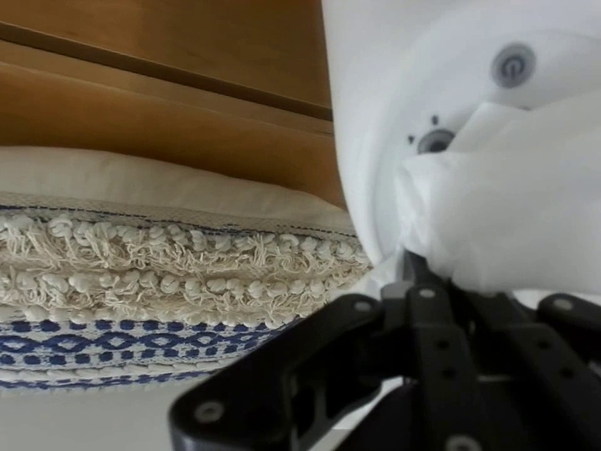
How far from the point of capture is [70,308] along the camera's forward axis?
1.320 feet

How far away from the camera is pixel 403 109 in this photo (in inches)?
5.99

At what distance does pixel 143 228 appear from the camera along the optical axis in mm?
371

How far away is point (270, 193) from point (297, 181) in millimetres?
62

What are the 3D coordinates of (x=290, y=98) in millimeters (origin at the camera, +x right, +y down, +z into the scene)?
(-9, -123, 445)

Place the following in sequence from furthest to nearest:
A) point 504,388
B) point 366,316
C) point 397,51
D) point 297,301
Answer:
point 297,301
point 397,51
point 366,316
point 504,388

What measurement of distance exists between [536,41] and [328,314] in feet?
0.372

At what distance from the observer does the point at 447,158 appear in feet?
0.490

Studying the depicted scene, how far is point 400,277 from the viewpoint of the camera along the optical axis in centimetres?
15.7

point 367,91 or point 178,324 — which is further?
point 178,324

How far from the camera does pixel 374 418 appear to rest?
3.36 inches

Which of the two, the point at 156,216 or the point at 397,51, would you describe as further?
the point at 156,216

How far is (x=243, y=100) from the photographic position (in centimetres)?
41.8

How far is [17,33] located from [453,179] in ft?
1.211

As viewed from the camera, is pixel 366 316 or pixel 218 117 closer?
pixel 366 316

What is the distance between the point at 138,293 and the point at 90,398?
39.0 cm

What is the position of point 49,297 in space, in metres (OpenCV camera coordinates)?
(-0.200, 0.058, 0.389)

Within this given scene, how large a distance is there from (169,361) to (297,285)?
20.7 cm

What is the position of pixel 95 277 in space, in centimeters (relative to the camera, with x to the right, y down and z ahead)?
(-16.3, 4.1, 38.5)

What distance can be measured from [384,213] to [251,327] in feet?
1.027

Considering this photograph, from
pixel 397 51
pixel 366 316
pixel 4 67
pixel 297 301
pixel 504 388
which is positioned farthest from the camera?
pixel 297 301

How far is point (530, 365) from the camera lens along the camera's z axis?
0.087 metres

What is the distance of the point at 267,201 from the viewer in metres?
0.408
